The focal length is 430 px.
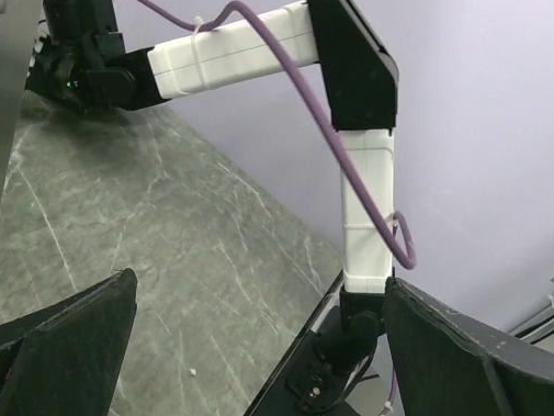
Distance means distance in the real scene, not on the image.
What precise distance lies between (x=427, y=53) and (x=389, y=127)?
355 mm

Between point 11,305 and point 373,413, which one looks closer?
point 11,305

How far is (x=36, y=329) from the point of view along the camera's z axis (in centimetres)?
9.2

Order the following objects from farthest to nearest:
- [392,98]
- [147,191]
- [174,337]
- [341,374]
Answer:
[147,191], [341,374], [174,337], [392,98]

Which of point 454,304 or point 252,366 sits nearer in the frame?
point 252,366

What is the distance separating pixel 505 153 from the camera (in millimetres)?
685

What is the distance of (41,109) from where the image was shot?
657 millimetres

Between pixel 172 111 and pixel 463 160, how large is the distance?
0.559m

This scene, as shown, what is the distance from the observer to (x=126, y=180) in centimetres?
64.3

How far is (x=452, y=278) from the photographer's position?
78.1 centimetres

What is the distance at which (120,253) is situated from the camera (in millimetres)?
533

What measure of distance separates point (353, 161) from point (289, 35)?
0.134 metres

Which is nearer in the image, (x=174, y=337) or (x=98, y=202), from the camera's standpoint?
(x=174, y=337)

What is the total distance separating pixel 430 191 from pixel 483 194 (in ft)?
0.276

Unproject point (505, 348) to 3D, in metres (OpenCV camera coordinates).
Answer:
(0.045, 0.028, 0.083)

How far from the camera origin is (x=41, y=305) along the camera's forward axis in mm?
427

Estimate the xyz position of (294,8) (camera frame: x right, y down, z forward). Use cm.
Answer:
(1.6, -18.0, 39.7)

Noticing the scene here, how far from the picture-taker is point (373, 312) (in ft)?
1.633

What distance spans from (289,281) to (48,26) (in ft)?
1.508

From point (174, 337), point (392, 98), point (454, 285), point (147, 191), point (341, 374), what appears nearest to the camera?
point (392, 98)

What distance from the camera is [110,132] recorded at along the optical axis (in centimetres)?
71.0

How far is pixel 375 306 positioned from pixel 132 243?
317mm

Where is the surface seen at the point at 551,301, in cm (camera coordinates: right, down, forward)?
(46.8, 15.9, 71.8)
